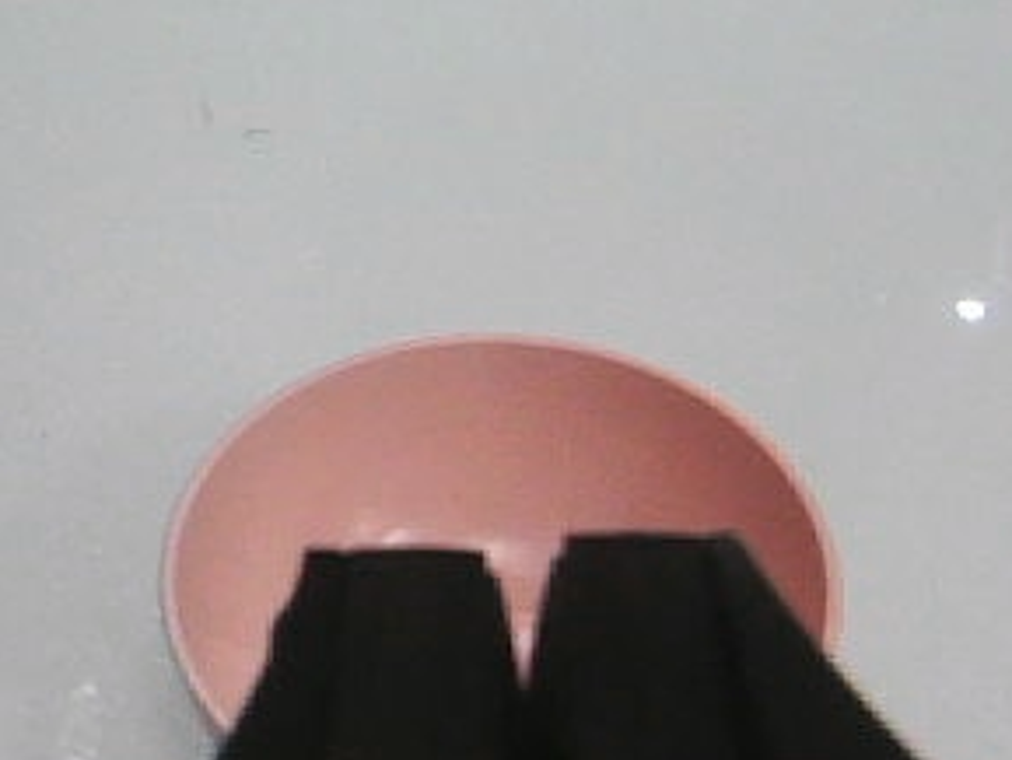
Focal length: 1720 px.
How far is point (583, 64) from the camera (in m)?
0.62
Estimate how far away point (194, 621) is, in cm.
35.5
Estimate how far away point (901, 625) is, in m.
0.41
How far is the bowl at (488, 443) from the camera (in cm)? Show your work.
Physical size ≈ 13.4 cm
Opposite edges: (168, 554), (793, 470)
Apparent size = sqrt((793 - 168)^2 + (554 - 470)^2) = 631 px
Depth = focal length * physical size / apparent size = 1720 * 13.4 / 631 = 36.5 cm
